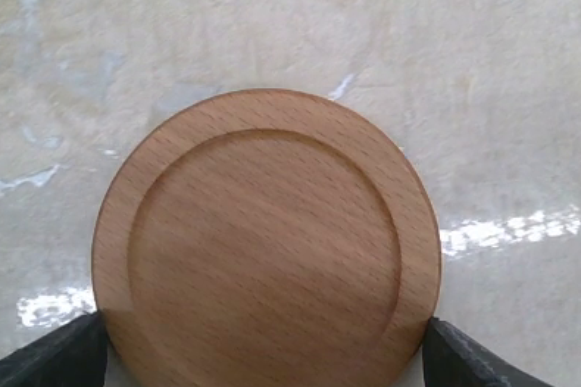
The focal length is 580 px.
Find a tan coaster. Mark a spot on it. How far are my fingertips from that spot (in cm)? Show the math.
Where the fingertips would meet: at (264, 329), depth ≈ 14.8 cm
Tan coaster: at (268, 243), depth ≈ 14.4 cm
Ahead = object depth − fingertip depth = 14.4 − 14.8 = -0.4 cm
Right of the fingertips ≈ 0.1 cm
Down from the fingertips ≈ -2.2 cm
Distance = √(ahead² + right² + down²) = √((-0.4)² + 0.1² + (-2.2)²) = 2.2 cm
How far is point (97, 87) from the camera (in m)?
0.155
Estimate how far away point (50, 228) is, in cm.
15.4
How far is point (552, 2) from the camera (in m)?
0.159
